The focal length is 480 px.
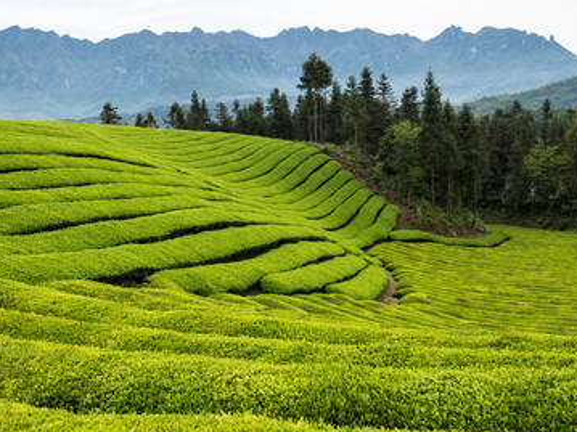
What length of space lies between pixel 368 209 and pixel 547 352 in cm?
6490

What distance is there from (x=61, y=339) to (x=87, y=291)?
7911 millimetres

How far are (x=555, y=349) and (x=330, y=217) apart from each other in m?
54.1

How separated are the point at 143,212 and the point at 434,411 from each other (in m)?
32.0

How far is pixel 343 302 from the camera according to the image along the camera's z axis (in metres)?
33.9

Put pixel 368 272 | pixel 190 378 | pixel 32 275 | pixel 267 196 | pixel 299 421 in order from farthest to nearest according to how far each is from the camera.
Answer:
1. pixel 267 196
2. pixel 368 272
3. pixel 32 275
4. pixel 190 378
5. pixel 299 421

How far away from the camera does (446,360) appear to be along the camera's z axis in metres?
13.3

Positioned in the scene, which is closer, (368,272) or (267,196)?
(368,272)

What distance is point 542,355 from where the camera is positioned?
534 inches

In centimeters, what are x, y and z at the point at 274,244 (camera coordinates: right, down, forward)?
(-146, 264, 4431)

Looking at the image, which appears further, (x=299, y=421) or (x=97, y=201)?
(x=97, y=201)

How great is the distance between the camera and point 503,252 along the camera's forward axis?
7113cm

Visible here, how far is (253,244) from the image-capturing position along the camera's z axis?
4055cm

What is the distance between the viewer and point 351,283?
1656 inches

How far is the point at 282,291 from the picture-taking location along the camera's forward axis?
35.1 metres

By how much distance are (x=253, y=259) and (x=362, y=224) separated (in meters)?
35.9

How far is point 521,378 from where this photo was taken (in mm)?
11079

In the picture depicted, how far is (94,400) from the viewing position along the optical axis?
1086 cm

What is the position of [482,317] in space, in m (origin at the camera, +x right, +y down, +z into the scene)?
(13.89, 7.29, 36.74)

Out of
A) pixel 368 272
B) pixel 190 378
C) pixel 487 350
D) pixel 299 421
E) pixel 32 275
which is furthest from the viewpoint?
pixel 368 272

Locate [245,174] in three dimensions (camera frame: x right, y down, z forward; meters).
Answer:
(-7.40, -6.95, 79.26)

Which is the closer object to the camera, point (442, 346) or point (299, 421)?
point (299, 421)

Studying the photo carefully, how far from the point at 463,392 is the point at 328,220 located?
57.5 meters
